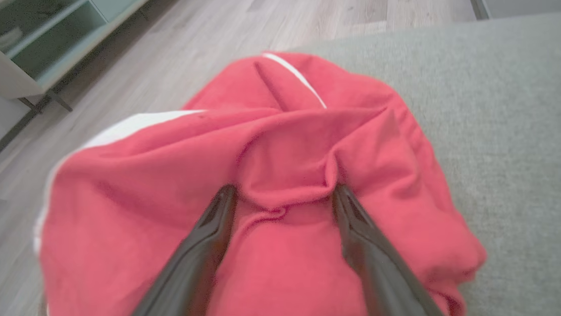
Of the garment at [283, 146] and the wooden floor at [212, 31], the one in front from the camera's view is the garment.
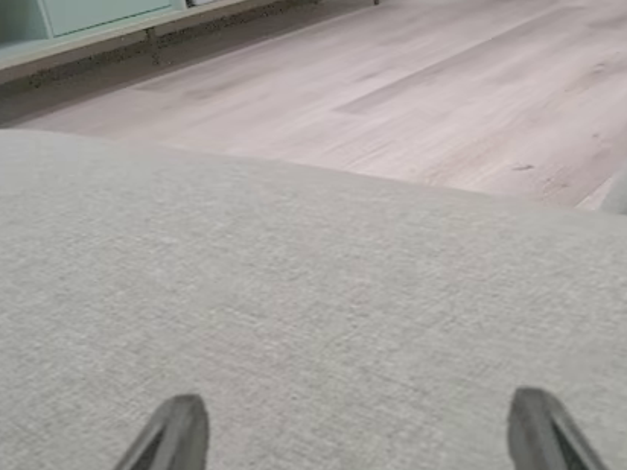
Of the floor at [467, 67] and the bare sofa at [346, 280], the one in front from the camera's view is the bare sofa.
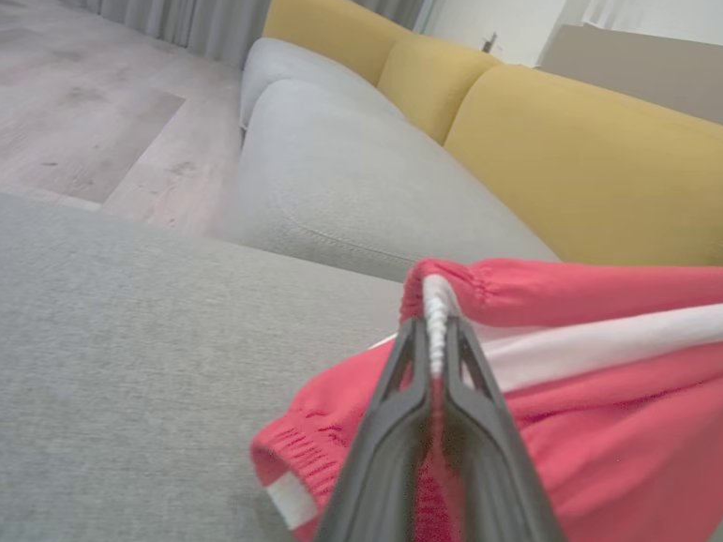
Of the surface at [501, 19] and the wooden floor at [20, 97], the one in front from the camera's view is the wooden floor at [20, 97].
